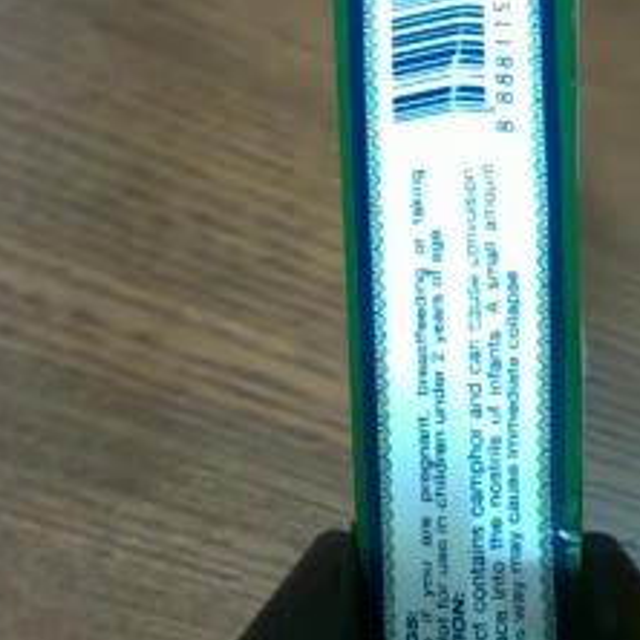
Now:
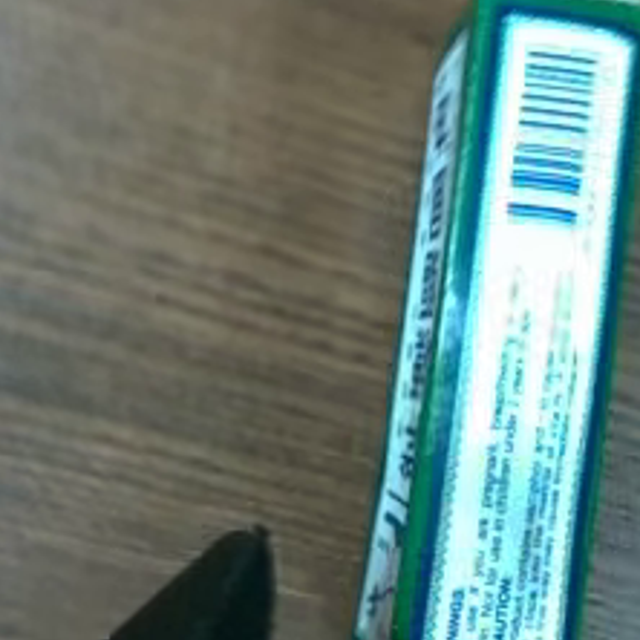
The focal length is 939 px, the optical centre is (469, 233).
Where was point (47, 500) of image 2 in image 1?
out of view
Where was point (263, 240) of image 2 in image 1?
out of view
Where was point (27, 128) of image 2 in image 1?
out of view
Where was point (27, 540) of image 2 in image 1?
out of view
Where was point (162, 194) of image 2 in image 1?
out of view
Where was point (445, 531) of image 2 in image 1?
moved
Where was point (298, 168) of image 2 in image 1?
out of view
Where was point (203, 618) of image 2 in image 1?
on the gripper
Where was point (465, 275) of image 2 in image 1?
moved
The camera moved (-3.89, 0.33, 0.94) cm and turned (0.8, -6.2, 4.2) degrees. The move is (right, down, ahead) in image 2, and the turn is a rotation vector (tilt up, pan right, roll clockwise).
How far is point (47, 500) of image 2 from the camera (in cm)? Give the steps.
Same point in image 1: out of view, so can't triangulate
Depth by eye ≈ 13.0 cm
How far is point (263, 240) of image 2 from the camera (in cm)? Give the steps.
Same point in image 1: out of view, so can't triangulate
Depth by eye ≈ 14.1 cm
